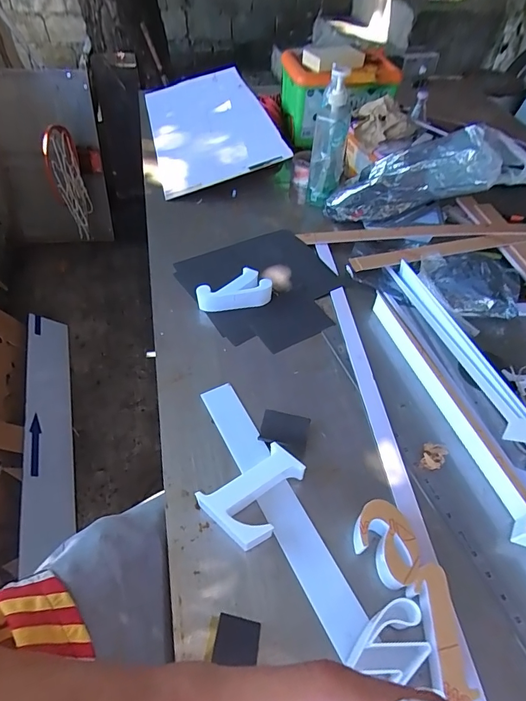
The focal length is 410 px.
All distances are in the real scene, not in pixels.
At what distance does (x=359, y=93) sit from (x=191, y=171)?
0.487m

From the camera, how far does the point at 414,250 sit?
0.862m

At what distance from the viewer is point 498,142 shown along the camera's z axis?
82.8cm

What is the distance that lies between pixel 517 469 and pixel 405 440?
0.537 ft

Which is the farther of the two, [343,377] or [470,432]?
[343,377]

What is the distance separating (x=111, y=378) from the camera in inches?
68.06

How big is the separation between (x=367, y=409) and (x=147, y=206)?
722 millimetres

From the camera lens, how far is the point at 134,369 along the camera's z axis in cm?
170.5

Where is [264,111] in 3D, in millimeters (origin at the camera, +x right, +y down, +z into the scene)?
(4, -681, 1180)

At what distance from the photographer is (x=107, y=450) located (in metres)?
1.482

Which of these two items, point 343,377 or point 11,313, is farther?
point 11,313

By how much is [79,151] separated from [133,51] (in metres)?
0.556

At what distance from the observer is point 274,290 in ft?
2.669

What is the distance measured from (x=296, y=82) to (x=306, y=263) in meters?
0.522

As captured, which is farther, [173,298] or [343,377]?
[173,298]

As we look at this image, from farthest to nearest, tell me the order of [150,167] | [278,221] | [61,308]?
1. [61,308]
2. [150,167]
3. [278,221]

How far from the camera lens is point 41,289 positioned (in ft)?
6.141

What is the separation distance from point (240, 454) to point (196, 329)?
27.2cm

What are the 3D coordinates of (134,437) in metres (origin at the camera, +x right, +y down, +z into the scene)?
(-0.458, 0.311, 1.480)

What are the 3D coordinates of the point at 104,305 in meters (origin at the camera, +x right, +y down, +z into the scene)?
(-0.708, -0.203, 1.855)

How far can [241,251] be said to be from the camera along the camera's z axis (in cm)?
89.4

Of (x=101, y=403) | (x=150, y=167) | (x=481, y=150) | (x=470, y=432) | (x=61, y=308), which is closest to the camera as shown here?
(x=470, y=432)

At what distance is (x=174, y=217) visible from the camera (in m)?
0.987
